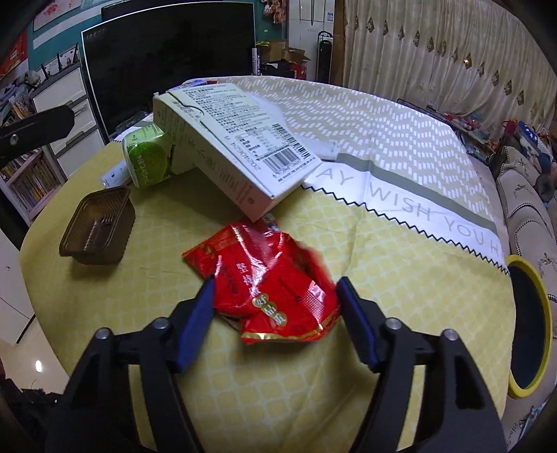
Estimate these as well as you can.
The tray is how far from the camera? Somewhere near 15.3 centimeters.
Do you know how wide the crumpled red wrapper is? About 5.9 centimeters.
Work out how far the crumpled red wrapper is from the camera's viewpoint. I'd say 10.9 centimeters.
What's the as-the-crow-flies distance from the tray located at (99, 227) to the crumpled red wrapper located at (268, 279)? About 17.2 centimeters apart.
